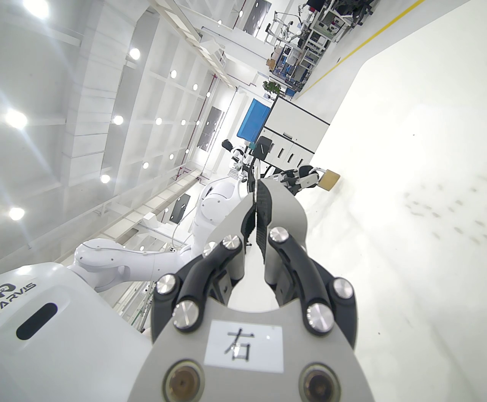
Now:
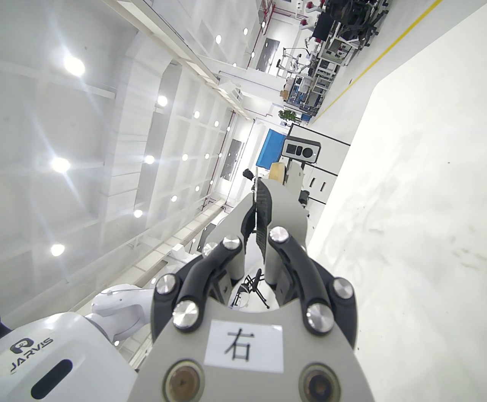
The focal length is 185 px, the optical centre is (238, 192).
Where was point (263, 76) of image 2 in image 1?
[250, 40]
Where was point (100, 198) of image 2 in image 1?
[62, 159]
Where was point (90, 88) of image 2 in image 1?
[53, 32]
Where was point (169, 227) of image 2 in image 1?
[140, 195]
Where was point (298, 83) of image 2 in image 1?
[286, 53]
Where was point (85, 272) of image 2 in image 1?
[48, 238]
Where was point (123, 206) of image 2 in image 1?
[88, 169]
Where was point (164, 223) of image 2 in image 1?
[135, 190]
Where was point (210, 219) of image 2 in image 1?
[185, 190]
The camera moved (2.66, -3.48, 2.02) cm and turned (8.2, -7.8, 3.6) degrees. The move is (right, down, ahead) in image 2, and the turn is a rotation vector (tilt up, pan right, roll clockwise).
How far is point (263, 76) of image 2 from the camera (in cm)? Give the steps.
Match in image 1: (250, 40)
Lens distortion: too large to triangulate
Depth ~ 451.6 cm
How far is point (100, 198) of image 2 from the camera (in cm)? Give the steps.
Match in image 1: (62, 159)
Lens distortion: too large to triangulate
Depth ~ 323.0 cm
